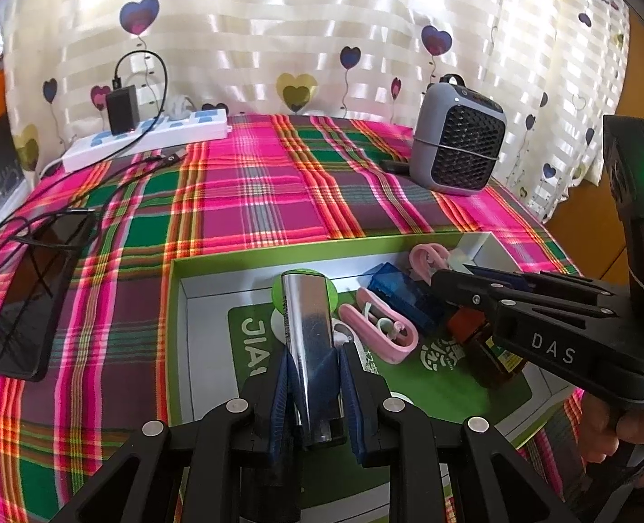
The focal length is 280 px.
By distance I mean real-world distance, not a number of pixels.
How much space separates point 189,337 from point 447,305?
16.0 cm

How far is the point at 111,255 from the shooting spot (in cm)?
17.0

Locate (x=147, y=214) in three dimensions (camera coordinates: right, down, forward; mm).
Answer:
(-151, -44, 208)

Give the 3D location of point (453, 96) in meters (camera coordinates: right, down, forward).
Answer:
(0.134, -0.170, 0.226)

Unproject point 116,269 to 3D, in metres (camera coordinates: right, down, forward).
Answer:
(-0.149, 0.003, 0.162)

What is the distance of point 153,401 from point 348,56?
515 mm

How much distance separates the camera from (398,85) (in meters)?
0.442

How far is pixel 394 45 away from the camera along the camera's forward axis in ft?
1.244

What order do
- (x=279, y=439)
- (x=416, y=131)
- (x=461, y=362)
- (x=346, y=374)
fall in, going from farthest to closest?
(x=416, y=131)
(x=461, y=362)
(x=346, y=374)
(x=279, y=439)

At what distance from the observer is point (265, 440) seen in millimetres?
64

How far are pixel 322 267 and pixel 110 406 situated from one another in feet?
0.497

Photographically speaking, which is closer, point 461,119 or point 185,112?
point 461,119

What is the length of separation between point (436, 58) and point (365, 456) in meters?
0.606

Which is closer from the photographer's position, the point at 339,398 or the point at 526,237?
the point at 339,398

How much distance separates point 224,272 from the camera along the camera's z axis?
0.497ft

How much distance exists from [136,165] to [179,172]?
7.5 centimetres

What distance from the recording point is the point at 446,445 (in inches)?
2.36

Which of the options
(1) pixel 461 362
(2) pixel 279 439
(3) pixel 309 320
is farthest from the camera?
(1) pixel 461 362

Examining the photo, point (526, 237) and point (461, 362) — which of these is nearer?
point (461, 362)

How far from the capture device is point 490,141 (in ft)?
0.840

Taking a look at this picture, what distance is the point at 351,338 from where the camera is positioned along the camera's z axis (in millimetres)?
141

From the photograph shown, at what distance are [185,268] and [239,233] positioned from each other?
2.81 inches

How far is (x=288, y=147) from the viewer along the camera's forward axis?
0.335 metres
